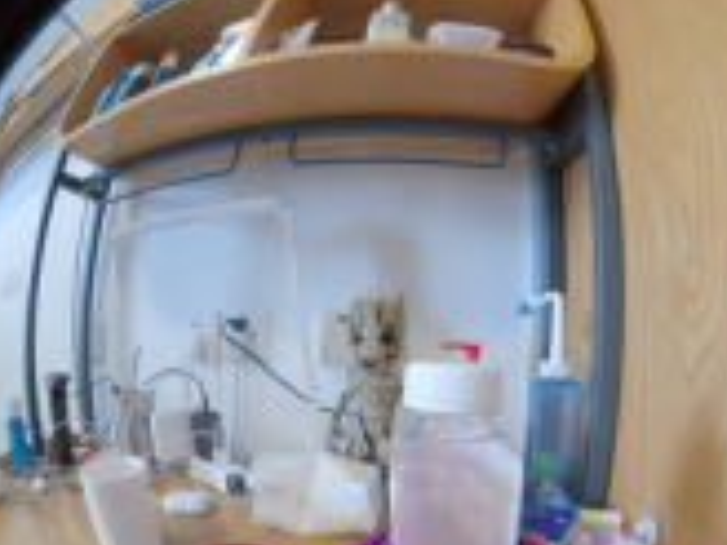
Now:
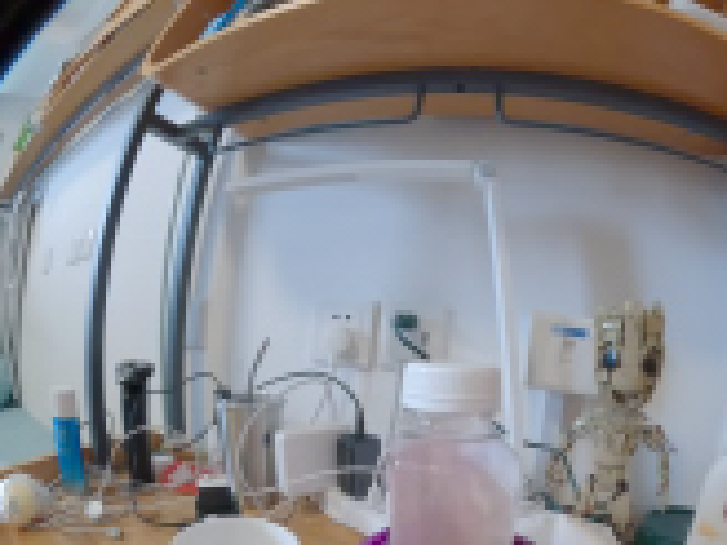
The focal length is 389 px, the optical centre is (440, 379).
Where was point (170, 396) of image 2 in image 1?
[83, 397]
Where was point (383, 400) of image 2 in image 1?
[228, 387]
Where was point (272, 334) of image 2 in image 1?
[144, 342]
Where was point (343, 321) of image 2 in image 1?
[198, 328]
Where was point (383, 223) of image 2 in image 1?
[222, 249]
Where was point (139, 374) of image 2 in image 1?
[60, 381]
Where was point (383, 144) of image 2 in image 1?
[224, 183]
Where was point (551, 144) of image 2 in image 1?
[351, 167]
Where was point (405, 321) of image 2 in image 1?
[235, 323]
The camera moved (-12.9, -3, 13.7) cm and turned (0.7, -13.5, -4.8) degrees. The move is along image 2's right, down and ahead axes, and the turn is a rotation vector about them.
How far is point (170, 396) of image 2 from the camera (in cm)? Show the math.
Same point in image 1: (83, 397)
Lens distortion: too large to triangulate
Estimated depth ≈ 49.7 cm
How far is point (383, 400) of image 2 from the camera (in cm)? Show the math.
Same point in image 1: (228, 387)
Lens distortion: too large to triangulate
Estimated depth ≈ 48.0 cm
